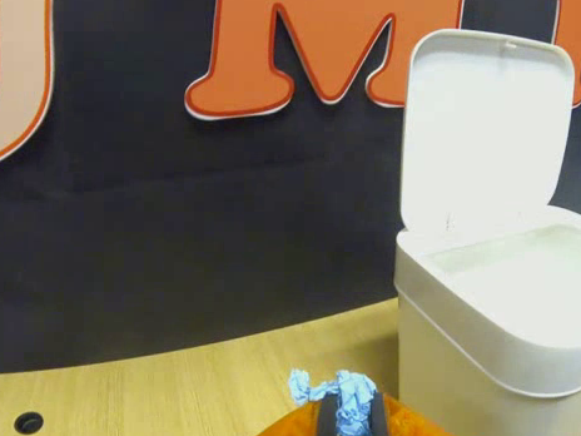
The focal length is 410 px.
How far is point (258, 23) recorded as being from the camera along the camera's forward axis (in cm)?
39.0

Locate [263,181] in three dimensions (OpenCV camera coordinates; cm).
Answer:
(-3.5, -5.3, 50.2)

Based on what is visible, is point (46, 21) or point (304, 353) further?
point (304, 353)

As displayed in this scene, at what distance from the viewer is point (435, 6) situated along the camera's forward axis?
16.99 inches

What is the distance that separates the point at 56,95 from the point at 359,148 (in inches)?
15.11

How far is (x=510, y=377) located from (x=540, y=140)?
298 mm

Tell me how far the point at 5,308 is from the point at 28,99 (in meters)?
0.315

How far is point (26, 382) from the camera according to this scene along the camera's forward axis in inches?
20.11

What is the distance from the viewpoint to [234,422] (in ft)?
1.534

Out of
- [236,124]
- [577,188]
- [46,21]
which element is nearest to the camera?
[46,21]

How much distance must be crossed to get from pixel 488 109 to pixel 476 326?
9.23 inches

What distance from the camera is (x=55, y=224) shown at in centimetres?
42.9

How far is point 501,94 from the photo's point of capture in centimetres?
33.3

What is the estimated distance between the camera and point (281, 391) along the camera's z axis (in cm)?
52.5

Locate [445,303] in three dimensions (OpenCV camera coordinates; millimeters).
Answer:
(116, 74, 281)

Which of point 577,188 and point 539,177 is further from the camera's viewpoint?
point 577,188

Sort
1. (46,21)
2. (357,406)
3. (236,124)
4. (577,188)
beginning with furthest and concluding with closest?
(577,188) > (236,124) > (46,21) > (357,406)

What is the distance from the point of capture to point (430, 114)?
0.324m

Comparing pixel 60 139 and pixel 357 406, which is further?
pixel 60 139

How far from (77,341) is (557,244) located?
658 mm

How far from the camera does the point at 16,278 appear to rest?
431mm

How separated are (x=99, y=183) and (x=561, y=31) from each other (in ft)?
2.464

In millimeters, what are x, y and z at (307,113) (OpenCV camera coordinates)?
(18, -144, 472)
